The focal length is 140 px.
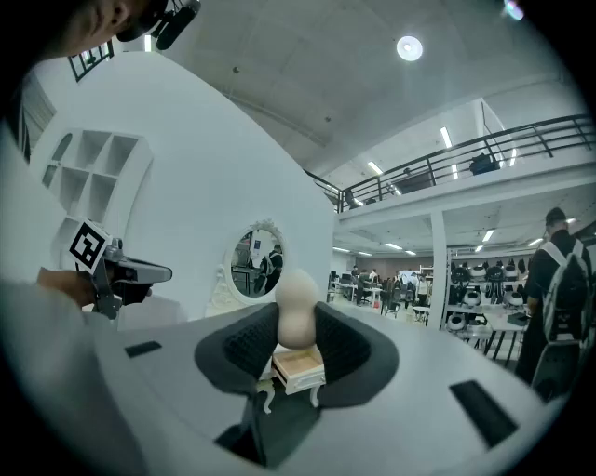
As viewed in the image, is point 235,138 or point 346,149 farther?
point 346,149

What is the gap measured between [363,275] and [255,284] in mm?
5603

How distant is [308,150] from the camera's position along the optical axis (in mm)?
4945

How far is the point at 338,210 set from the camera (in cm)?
410.1

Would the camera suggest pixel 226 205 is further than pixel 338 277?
No

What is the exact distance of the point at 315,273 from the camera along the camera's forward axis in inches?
56.04

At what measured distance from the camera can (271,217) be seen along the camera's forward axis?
3.925 feet

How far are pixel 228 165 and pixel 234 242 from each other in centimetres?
62.6

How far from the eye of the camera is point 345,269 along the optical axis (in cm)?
625.4

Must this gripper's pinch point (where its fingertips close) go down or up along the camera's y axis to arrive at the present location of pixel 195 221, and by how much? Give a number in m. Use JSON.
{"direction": "up", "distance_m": 0.150}

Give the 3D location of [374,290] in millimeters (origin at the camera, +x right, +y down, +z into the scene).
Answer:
(3056, 2194, 4964)

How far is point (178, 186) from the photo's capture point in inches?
31.37

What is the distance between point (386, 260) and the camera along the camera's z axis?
554.0 centimetres

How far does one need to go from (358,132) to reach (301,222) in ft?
13.794

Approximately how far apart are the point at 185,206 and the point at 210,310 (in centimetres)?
76.3

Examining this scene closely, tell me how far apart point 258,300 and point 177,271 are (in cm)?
65.0

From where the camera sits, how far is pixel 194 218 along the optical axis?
862mm

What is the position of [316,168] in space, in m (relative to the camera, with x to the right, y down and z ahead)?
(0.762, -2.768, 5.477)

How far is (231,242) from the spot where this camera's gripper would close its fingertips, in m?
1.025

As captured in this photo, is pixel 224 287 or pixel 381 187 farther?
pixel 381 187

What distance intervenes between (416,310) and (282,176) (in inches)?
171.31

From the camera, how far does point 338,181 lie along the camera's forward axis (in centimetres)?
583.4

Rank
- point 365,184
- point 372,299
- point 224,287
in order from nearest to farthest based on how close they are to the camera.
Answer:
point 224,287 < point 365,184 < point 372,299

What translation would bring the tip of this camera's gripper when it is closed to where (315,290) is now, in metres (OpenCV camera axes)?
(0.021, -0.009, 0.001)

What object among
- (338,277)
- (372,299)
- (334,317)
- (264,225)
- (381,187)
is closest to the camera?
(334,317)

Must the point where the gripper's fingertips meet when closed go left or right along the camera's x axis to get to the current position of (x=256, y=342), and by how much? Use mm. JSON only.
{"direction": "left", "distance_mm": 19}

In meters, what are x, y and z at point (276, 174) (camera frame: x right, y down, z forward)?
(-0.206, -0.583, 1.269)
